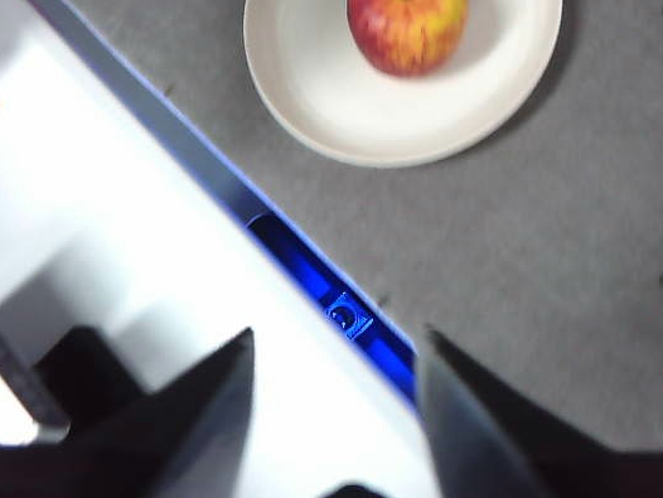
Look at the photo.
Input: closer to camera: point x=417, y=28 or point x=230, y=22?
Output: Point x=417, y=28.
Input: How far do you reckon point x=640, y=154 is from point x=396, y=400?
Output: Roughly 0.208 metres.
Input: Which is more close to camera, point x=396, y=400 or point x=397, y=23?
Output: Point x=397, y=23.
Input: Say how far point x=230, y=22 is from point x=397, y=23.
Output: Roughly 0.152 metres.
